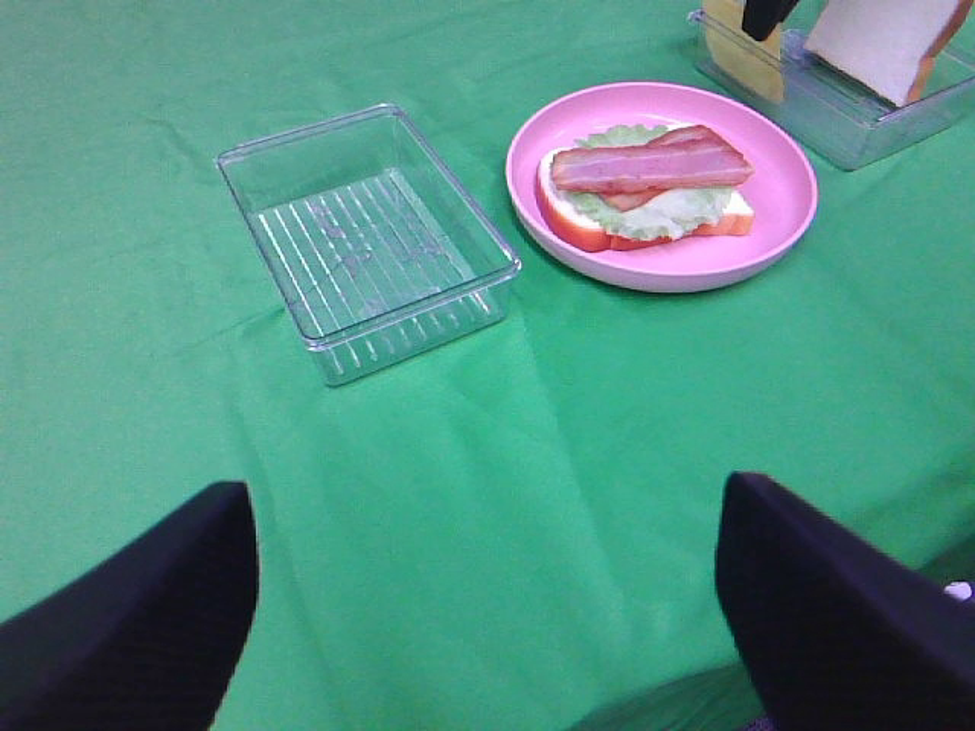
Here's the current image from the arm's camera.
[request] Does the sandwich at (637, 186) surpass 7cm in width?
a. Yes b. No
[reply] a.
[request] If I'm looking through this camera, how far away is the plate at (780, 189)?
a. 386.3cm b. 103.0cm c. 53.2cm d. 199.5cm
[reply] c.
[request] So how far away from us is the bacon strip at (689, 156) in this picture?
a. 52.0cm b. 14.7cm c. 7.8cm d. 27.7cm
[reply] a.
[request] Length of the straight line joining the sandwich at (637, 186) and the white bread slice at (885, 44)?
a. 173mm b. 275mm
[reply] b.
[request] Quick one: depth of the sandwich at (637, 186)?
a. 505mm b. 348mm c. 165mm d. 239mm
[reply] a.
